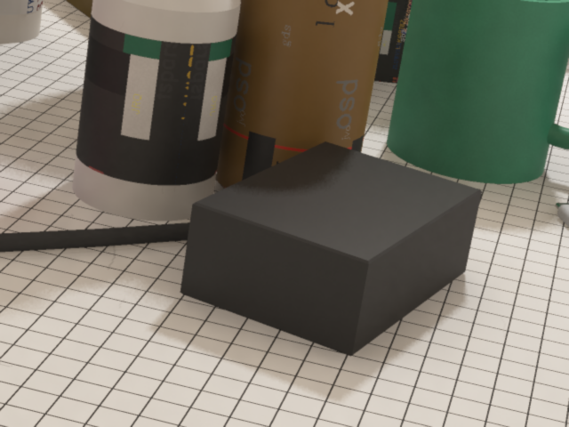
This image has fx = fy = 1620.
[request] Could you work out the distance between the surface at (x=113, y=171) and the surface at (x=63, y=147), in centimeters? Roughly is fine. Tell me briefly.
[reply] I'd say 8 centimeters.
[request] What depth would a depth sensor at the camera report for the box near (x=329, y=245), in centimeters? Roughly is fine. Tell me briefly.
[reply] Approximately 54 centimeters.
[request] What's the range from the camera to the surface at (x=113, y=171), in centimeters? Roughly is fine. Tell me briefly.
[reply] Around 63 centimeters.
